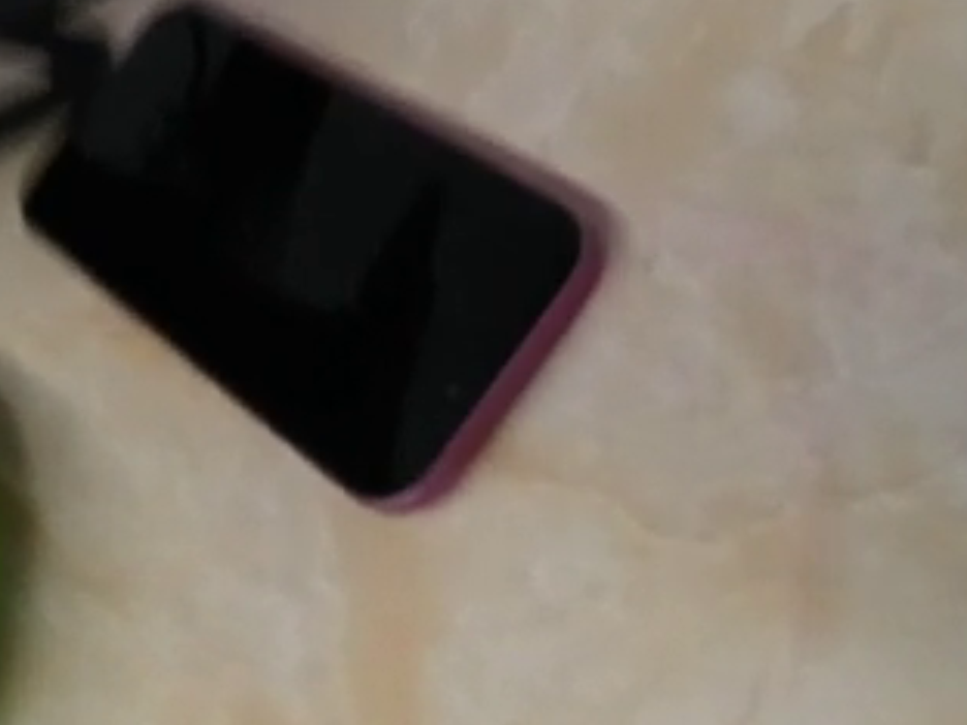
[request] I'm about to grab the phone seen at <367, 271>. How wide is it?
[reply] Maybe 2.8 inches.
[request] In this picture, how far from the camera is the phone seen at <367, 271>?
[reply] Depth: 12.9 inches.
